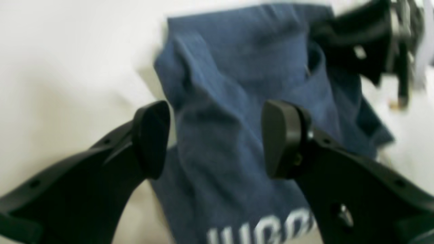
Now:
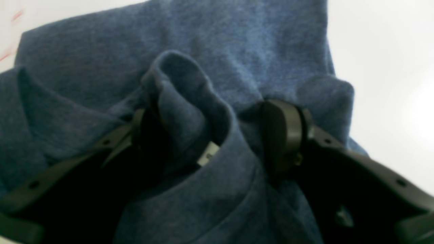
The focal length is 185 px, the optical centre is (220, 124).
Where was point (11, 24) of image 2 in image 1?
out of view
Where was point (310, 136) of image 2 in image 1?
on the gripper
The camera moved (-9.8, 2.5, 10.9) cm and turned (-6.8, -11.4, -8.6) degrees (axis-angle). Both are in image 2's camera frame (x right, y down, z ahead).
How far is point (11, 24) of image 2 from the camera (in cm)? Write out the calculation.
Same point in image 1: out of view, so can't triangulate
Depth by eye ≈ 15.2 cm
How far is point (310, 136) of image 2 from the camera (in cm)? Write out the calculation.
Same point in image 1: it moves with the camera, so can't triangulate
Depth by eye ≈ 7.5 cm
